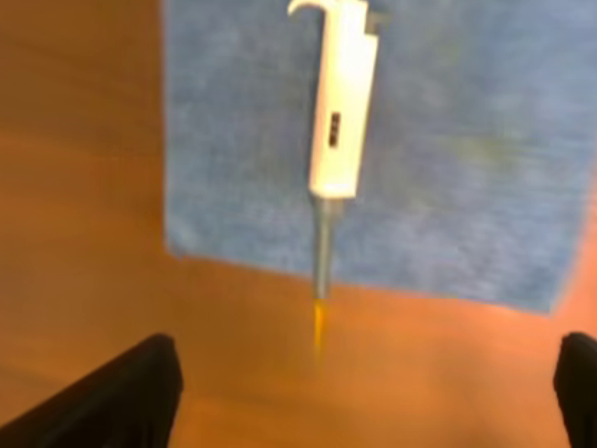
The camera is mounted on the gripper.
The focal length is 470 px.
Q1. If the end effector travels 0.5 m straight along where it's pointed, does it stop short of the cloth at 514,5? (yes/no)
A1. No

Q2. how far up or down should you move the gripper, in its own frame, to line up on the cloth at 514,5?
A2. Up: 0.049 m

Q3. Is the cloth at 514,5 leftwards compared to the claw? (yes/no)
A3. No

